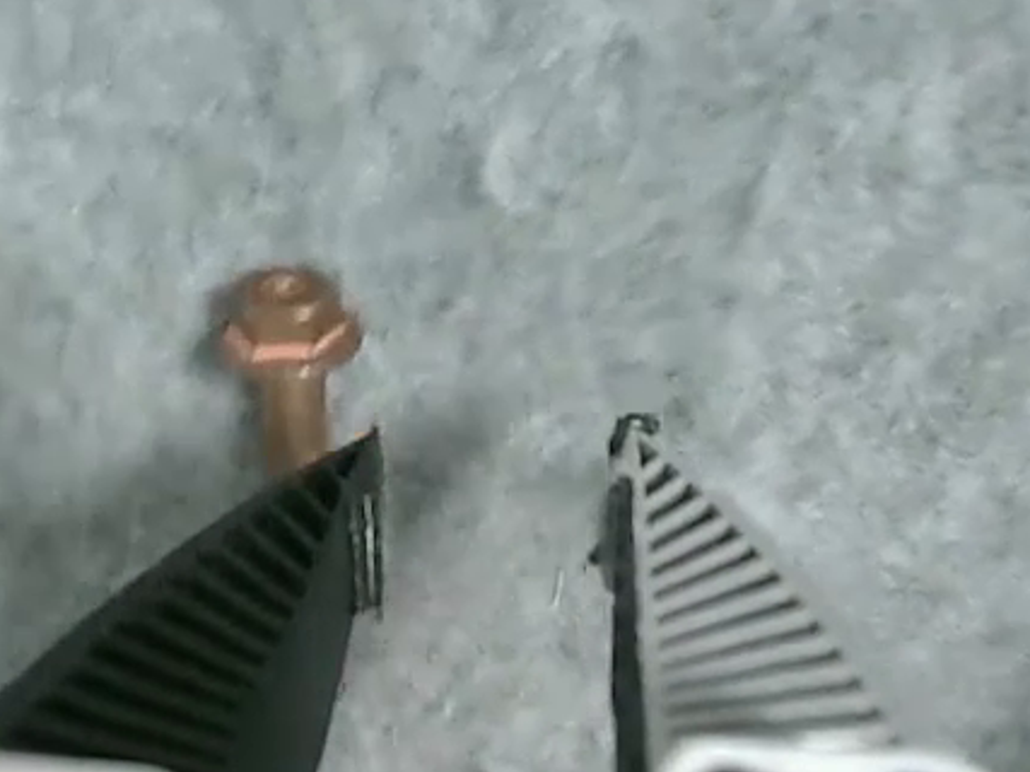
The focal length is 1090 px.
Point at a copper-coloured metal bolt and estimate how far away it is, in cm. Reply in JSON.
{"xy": [290, 331], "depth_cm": 15.1}
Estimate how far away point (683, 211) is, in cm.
14.7
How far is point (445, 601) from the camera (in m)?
0.18
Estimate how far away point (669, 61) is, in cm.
14.0
